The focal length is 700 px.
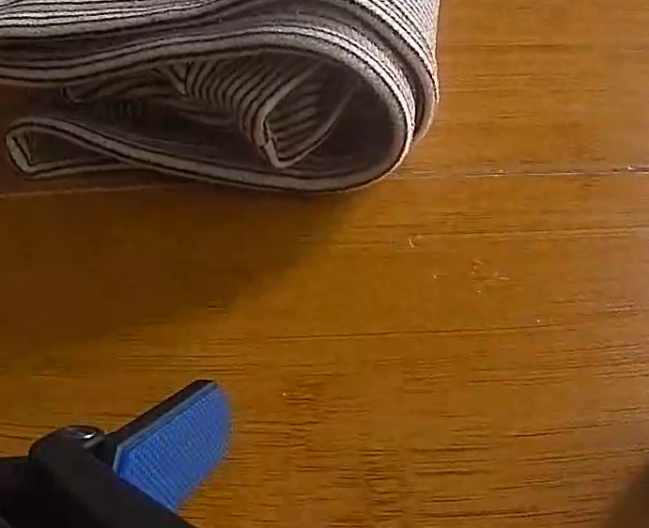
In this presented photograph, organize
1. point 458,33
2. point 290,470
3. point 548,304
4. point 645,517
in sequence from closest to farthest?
1. point 645,517
2. point 290,470
3. point 548,304
4. point 458,33

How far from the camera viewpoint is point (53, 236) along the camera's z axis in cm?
22.4

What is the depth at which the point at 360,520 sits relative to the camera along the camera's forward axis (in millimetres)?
144

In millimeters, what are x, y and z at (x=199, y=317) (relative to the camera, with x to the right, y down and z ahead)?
(-35, 15, 192)

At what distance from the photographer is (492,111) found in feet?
0.808

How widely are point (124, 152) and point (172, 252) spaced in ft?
0.132

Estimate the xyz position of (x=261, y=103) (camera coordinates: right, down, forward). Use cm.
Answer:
(-1.9, -4.5, 19.6)

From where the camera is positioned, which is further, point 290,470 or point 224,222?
point 224,222

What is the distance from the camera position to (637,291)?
177 millimetres

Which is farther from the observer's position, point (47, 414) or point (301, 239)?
point (301, 239)

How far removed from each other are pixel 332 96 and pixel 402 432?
0.098m

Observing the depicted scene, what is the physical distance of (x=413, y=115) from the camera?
0.195 meters

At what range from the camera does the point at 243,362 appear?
17.8 centimetres

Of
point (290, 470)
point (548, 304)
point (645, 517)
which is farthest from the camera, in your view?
point (548, 304)

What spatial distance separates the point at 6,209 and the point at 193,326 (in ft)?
0.333

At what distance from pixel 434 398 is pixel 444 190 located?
0.078 m

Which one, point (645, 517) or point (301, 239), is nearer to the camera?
point (645, 517)

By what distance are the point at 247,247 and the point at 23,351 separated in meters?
0.074

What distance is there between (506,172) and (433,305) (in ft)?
0.205

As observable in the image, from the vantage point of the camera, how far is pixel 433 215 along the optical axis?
209 millimetres

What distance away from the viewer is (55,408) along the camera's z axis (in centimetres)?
17.4

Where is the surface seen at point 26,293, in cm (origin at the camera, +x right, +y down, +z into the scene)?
(-9.4, 1.0, 20.6)

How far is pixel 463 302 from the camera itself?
183 mm
